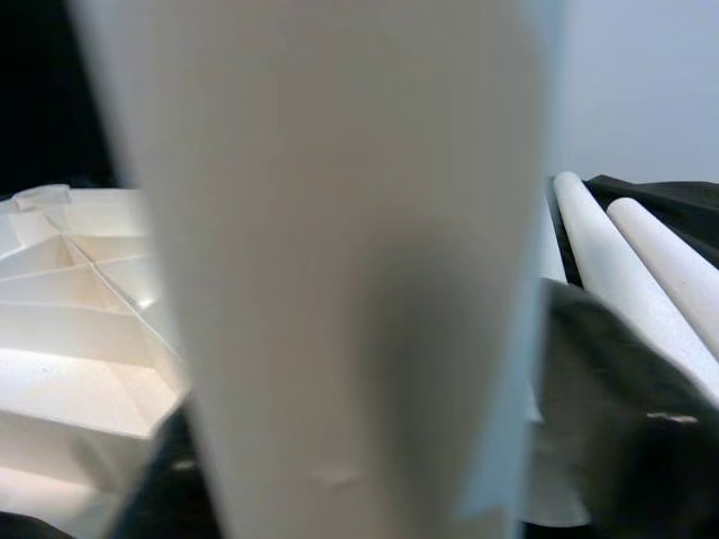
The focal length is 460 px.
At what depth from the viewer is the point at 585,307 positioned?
0.073m

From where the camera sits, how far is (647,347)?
72mm

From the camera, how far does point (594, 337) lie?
2.64 inches
